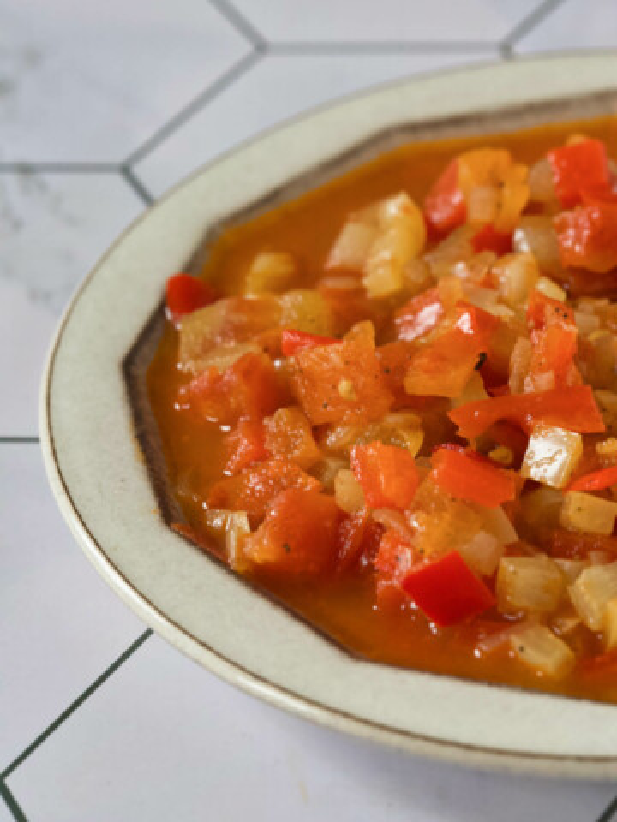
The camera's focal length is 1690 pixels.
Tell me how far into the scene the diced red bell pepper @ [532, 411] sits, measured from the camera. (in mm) About 358 mm.
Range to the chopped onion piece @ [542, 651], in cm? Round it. About 33 cm.
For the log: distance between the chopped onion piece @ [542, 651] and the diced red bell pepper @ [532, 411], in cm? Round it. About 5 cm.
